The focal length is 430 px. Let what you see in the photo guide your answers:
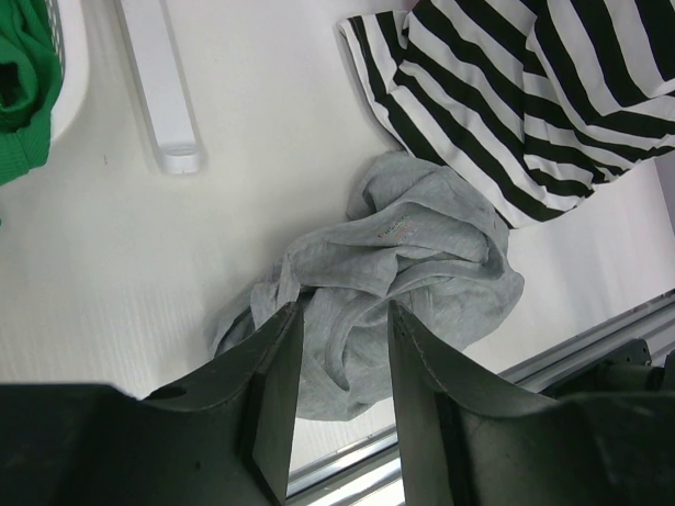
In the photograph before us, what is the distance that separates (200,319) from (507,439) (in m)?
0.318

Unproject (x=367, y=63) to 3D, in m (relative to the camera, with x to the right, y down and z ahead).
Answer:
(0.030, -0.189, 0.427)

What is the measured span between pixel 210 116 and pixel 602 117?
13.33 inches

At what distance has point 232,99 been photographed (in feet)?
1.215

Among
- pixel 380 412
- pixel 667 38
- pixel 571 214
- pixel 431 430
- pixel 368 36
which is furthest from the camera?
pixel 571 214

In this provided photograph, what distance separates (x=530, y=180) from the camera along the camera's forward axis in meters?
0.463

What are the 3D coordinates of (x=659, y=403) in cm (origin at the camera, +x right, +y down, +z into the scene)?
(2.5, 1.2, 3.2)

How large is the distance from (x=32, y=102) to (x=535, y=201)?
0.444 meters

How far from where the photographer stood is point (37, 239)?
0.295m

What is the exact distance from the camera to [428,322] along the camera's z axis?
35.2cm

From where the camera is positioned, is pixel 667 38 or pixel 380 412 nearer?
pixel 667 38

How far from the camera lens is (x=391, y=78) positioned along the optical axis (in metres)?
0.439

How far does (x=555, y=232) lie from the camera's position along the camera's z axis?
1.745ft

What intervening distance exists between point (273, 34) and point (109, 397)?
0.422 metres

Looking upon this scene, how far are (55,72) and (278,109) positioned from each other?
0.595ft

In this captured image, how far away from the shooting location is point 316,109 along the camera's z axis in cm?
40.5

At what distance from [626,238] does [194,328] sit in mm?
589

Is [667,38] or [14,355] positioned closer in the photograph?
[14,355]

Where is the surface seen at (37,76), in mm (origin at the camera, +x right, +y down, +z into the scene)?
(-173, -102, 247)

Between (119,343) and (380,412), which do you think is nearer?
(119,343)

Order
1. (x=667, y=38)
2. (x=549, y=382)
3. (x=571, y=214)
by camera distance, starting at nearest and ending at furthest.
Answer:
1. (x=667, y=38)
2. (x=549, y=382)
3. (x=571, y=214)

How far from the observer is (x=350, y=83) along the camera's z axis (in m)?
0.426

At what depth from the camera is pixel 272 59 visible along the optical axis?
393 mm
